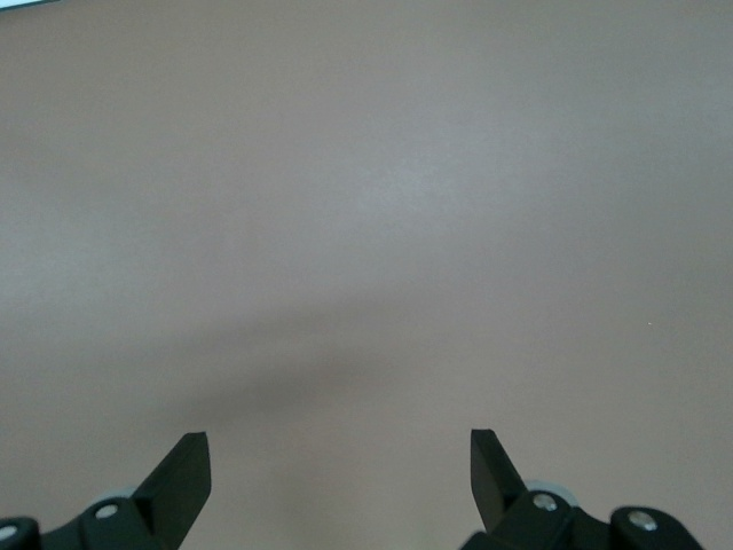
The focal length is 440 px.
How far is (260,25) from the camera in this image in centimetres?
59.7

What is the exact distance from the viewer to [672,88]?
1.984 feet

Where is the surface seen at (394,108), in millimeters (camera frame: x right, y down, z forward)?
(35, -232, 608)

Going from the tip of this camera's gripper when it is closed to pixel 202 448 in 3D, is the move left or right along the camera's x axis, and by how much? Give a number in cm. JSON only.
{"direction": "left", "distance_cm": 4.4}

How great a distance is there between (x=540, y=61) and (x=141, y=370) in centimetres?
71.3

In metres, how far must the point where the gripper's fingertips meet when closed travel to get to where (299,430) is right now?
0.525

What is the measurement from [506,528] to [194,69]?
665mm

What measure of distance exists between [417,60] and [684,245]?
45.8 centimetres

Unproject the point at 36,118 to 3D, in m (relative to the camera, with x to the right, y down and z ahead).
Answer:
(-0.461, -0.219, 0.607)

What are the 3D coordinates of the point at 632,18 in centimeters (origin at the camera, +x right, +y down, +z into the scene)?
(35.8, -35.0, 59.6)

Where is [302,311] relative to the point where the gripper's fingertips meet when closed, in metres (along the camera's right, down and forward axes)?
(-0.084, -0.011, 0.472)

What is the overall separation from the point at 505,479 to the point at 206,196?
592mm

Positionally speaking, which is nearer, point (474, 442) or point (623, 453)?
point (474, 442)

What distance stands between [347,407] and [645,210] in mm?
510

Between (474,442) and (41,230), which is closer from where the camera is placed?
(474,442)

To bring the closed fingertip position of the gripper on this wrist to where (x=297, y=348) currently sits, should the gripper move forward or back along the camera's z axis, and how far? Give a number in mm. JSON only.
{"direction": "forward", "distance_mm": 478}

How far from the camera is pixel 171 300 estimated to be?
635mm

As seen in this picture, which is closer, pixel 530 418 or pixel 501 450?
pixel 501 450

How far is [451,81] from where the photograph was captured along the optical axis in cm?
60.4

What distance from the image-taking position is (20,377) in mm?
639

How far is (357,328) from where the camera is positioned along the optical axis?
0.638 m

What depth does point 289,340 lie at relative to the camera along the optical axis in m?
0.640

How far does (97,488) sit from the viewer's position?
0.654 meters

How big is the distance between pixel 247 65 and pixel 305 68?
7.8cm

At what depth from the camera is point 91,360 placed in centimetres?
64.0
